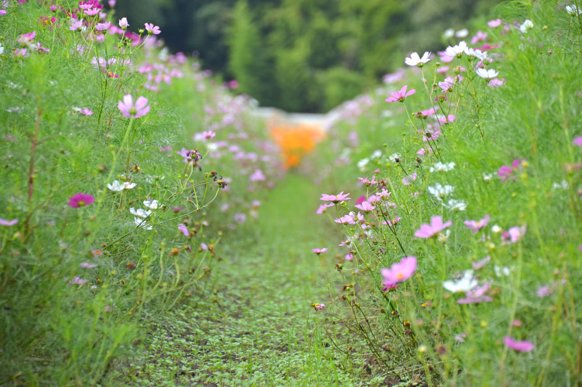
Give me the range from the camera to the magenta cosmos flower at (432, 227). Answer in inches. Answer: 41.6 inches.
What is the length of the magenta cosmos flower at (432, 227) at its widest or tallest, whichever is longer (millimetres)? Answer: It measures roughly 65 millimetres.
